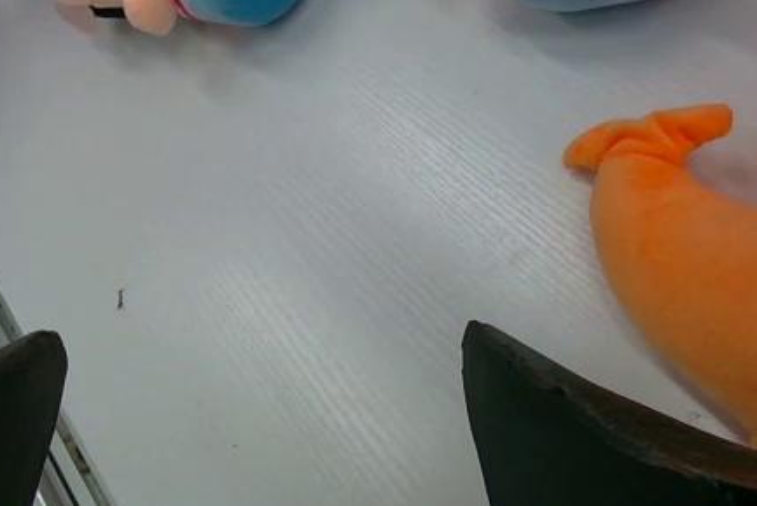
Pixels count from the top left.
Camera distance of the orange shark? No need to be exact.
Answer:
209 millimetres.
Is the orange shark left or right of the robot hand?
Answer:
Right.
